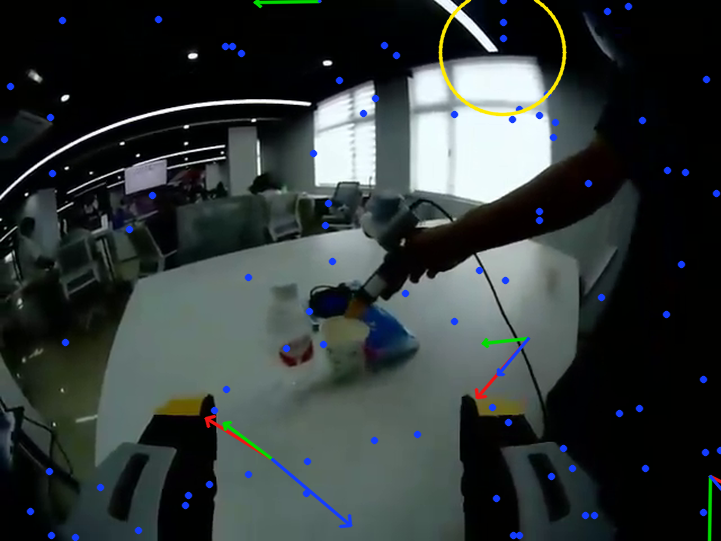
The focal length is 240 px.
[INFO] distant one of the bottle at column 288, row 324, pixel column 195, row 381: pixel column 195, row 381
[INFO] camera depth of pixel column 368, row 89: 103 inches
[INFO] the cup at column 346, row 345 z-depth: 14 inches
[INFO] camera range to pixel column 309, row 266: 31 inches
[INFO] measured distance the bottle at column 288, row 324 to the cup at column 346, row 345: 4 inches
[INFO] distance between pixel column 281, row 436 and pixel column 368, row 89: 153 inches
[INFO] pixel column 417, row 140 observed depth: 94 inches
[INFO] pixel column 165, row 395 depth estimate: 12 inches
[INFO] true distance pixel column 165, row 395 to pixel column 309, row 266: 23 inches
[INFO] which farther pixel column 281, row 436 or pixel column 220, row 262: pixel column 220, row 262
